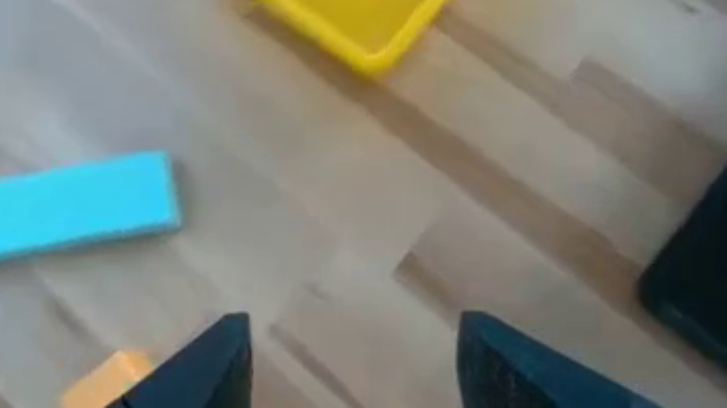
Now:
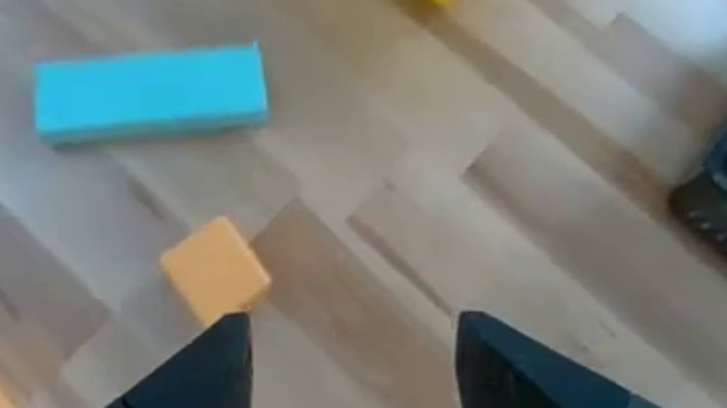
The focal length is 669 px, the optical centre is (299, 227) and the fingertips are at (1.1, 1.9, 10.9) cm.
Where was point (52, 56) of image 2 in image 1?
out of view
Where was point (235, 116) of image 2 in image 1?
[146, 227]
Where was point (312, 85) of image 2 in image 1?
[233, 182]
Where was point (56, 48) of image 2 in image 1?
out of view
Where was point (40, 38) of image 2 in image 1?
out of view
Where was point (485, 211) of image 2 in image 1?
[419, 311]
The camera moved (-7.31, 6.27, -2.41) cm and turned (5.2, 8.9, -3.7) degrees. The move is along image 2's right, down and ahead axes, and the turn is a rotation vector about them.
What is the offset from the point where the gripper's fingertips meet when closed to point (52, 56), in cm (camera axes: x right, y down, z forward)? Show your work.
Same point in image 1: out of view, so can't triangulate
Estimated depth ≈ 27.9 cm
Right of the camera = (x - centre x) · depth / focal length = (52 - 299) · 27.9 / 669 = -10.3 cm
Down from the camera = (y - centre y) · depth / focal length = (56 - 227) · 27.9 / 669 = -7.1 cm
Offset = (right, down, depth) - fingertips = (-10.3, -7.1, 27.9) - (1.1, 1.9, 10.9) = (-11.4, -9.0, 17.0) cm
Would the fingertips close on that exact spot? no
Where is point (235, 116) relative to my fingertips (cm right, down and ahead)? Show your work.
Same point in image 1: (146, 227)
Lens distortion: small
Without the rotation = (146, 227) rotated by (-5.2, -8.9, 3.7) degrees = (29, 276)
Parallax in x = 29 - 235 = -206 px
Pixels from centre = 29 - 299 = -270 px
Depth = (focal length · move right - pixels from centre · move ahead) / parallax = (669 · (-7.31) - (-270) · (-2.41)) / (-206) = (-4890.39 - 650.7) / (-206) = -5541.09 / (-206) = 26.9 cm
Right of the camera = (x - centre x) · depth / focal length = (235 - 299) · 26.9 / 669 = -2.6 cm
Down from the camera = (y - centre y) · depth / focal length = (116 - 227) · 26.9 / 669 = -4.5 cm
Offset = (right, down, depth) - fingertips = (-2.6, -4.5, 26.9) - (1.1, 1.9, 10.9) = (-3.7, -6.4, 16.0) cm
Would the fingertips close on that exact spot? no
